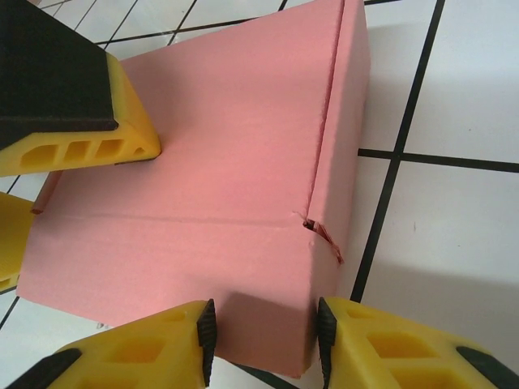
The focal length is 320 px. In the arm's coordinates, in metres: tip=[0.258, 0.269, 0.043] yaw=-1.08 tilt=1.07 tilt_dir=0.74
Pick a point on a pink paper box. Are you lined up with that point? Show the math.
Pink paper box: at (255, 103)
Spot straight below the gripper: (266, 316)
Error right in the picture ~ 0.003 m
Error up in the picture ~ 0.077 m
Picture right, in the arm's axes = (cos(yaw), sin(yaw)) = (cos(-1.08), sin(-1.08)) = (0.471, -0.882)
Picture up, in the arm's axes = (-sin(yaw), cos(yaw)) = (0.882, 0.471)
Move = error right * picture right + error up * picture up = 0.003 * (0.471, -0.882) + 0.077 * (0.882, 0.471) = (0.069, 0.034) m
Target = tip + move = (0.258, 0.269) + (0.069, 0.034) = (0.327, 0.303) m
Length of the move = sqrt(0.069**2 + 0.034**2) = 0.077 m
Lined up (within 0.02 m)? 0.077 >= 0.02, so no
